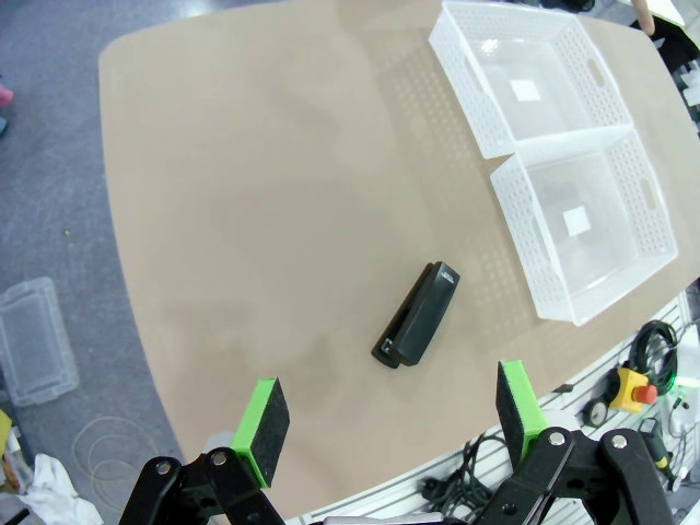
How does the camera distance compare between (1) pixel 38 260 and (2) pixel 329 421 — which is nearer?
(2) pixel 329 421

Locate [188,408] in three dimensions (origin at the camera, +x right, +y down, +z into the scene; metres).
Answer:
(-0.160, 0.138, 0.352)

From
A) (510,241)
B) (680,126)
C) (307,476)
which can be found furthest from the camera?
(680,126)

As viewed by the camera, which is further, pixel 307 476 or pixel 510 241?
pixel 510 241

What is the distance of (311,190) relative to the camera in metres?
0.415

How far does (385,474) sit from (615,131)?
0.558 meters

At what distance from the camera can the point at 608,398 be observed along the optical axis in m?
0.628

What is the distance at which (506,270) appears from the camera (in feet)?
1.519

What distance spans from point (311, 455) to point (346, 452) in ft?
0.121

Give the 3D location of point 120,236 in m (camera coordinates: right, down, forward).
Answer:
(-0.235, -0.032, 0.358)

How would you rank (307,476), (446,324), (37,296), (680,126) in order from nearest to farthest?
1. (307,476)
2. (446,324)
3. (680,126)
4. (37,296)

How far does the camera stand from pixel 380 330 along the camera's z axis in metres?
0.412

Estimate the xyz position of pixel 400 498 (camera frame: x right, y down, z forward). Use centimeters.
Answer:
(7.5, 34.4, 52.2)

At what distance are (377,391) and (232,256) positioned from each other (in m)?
0.204

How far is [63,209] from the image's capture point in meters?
1.110

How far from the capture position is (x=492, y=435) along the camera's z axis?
56.2 centimetres

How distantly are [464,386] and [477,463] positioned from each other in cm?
23.1

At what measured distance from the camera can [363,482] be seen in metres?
0.383

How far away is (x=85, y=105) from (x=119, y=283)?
2.365 feet

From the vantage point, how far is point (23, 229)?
105.7cm

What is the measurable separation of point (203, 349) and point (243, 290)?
0.233 ft

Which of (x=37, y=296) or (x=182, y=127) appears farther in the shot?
(x=37, y=296)

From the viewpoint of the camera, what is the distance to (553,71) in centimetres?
54.6
